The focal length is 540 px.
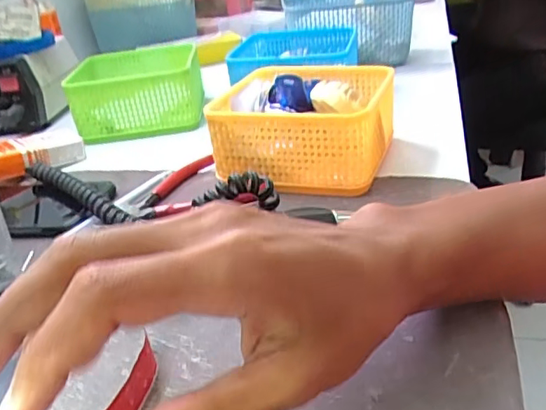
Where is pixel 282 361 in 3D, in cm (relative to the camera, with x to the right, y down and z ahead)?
(0.3, 5.3, 18.3)

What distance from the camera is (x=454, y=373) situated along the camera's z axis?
0.801 ft

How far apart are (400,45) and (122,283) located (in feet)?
1.96

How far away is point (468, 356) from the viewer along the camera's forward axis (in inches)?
9.91

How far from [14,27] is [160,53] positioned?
0.500 ft

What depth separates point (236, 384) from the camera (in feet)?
0.60

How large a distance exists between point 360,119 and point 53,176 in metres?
0.25

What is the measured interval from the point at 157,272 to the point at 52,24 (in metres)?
0.74

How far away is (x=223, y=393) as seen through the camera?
0.589 ft

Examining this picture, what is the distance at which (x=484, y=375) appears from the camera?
0.791 ft

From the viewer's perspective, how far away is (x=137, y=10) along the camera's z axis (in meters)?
0.81

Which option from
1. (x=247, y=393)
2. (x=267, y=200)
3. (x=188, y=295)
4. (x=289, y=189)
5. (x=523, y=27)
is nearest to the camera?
(x=188, y=295)

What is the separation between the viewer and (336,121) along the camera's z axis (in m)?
0.37

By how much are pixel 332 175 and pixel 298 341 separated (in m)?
0.23

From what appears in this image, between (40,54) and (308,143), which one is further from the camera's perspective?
(40,54)

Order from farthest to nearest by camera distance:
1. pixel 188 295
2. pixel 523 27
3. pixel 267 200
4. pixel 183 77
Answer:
pixel 523 27 > pixel 183 77 > pixel 267 200 > pixel 188 295

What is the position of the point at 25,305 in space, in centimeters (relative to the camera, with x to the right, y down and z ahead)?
(-7.5, 3.0, 16.7)

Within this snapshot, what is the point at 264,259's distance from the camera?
17.3cm

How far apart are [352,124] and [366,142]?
21mm

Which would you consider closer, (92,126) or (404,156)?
(404,156)

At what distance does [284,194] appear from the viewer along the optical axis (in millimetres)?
414

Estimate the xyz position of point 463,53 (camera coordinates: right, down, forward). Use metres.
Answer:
(0.379, -0.301, 1.054)

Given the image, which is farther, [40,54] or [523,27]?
[523,27]
